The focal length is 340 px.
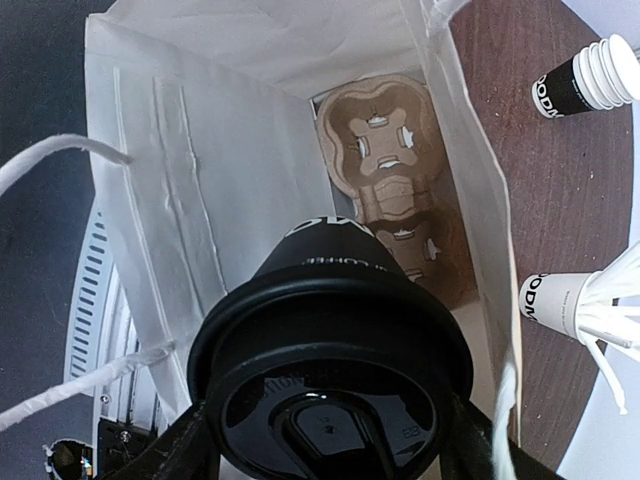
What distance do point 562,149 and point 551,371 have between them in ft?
1.15

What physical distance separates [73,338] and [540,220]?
59.7 cm

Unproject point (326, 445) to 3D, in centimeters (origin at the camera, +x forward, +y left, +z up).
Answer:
(8.4, 0.0, -5.9)

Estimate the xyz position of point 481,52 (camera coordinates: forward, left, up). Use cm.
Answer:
(38.9, -21.7, 25.7)

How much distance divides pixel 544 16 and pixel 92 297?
2.593 ft

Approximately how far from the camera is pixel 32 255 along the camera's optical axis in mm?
267

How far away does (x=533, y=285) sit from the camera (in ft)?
1.25

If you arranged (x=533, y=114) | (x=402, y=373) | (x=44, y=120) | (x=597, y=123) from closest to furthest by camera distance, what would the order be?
(x=402, y=373)
(x=44, y=120)
(x=533, y=114)
(x=597, y=123)

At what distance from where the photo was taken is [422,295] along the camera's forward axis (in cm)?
8.3

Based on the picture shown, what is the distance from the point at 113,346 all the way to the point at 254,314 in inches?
11.86

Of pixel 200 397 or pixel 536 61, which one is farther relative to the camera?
pixel 536 61

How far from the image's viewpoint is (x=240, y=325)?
0.08 meters

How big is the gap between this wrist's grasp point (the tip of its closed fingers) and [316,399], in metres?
0.02

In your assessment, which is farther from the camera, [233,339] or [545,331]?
[545,331]

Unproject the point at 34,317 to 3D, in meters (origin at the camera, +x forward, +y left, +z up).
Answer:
(0.266, 0.314, -0.086)

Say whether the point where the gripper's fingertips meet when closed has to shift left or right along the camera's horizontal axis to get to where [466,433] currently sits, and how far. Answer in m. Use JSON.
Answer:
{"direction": "right", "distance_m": 0.036}

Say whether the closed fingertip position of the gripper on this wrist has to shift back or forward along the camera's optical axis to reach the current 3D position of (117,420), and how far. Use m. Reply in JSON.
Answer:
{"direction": "forward", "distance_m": 0.195}

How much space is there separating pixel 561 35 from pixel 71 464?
3.289 feet

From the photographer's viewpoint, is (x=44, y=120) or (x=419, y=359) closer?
(x=419, y=359)

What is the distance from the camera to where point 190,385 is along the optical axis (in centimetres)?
8.8

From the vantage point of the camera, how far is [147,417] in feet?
0.97

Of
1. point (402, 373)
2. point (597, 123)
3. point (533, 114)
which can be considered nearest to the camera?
point (402, 373)

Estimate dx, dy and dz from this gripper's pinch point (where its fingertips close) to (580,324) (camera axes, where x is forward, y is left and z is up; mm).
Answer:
(199, -279, -41)

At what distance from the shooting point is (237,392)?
7.5 cm

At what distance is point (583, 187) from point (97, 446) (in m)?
0.77

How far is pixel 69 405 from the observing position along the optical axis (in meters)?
0.27

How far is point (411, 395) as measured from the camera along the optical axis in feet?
0.25
